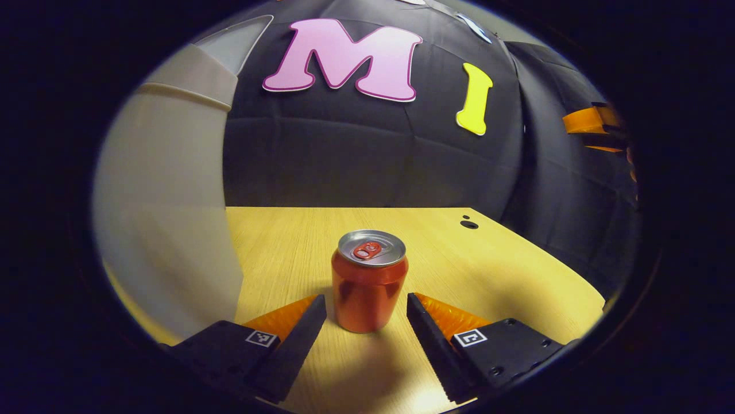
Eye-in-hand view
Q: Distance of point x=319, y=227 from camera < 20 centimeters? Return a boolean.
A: false
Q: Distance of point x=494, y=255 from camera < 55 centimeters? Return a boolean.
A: true
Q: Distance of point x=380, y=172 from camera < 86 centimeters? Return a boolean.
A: true
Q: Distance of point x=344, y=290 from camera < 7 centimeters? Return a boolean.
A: false
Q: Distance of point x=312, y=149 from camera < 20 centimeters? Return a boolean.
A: false
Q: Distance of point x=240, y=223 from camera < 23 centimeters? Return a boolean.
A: false
